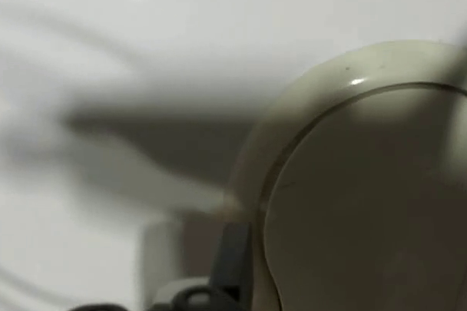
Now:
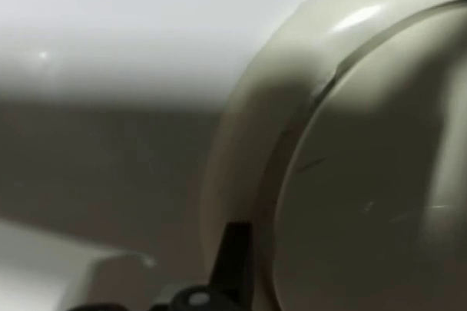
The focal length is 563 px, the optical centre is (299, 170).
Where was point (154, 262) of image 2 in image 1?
[194, 236]
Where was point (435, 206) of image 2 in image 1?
[385, 214]
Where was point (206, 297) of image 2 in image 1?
on the gripper
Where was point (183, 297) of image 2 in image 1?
on the gripper
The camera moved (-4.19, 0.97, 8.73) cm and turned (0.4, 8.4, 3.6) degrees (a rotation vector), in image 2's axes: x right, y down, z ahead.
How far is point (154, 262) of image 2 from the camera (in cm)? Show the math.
Match in image 1: (194, 236)
Lens distortion: small
With the camera's turn undone = (194, 236) rotated by (-0.4, -8.4, -3.6) degrees = (110, 252)
Shift in x = 110 − 154 = -44 px
Pixels from centre = 110 − 299 = -189 px
Depth = (focal length × move right − pixels from centre × move ahead) ÷ shift = (563 × (-4.19) − (-189) × 8.73) ÷ (-44) = (-2358.97 − (-1649.97)) ÷ (-44) = -709 ÷ (-44) = 16.1 cm
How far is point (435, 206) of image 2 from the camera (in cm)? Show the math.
Match in image 1: (385, 214)
Lens distortion: small
With the camera's turn undone = (385, 214) rotated by (-0.4, -8.4, -3.6) degrees = (305, 215)
Shift in x = 305 − 435 = -130 px
Pixels from centre = 305 − 299 = 6 px
Depth = (focal length × move right − pixels from centre × move ahead) ÷ shift = (563 × (-4.19) − 6 × 8.73) ÷ (-130) = (-2358.97 − 52.38) ÷ (-130) = -2411.35 ÷ (-130) = 18.5 cm
